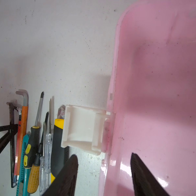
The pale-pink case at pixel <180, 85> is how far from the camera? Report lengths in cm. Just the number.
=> 14.6
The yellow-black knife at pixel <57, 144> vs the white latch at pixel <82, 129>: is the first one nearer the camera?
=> no
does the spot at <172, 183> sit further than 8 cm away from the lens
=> yes
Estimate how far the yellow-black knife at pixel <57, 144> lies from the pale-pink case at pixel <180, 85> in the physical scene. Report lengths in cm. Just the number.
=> 23.0
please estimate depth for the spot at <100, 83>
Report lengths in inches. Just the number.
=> 7.8
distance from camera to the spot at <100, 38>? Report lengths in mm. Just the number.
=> 203
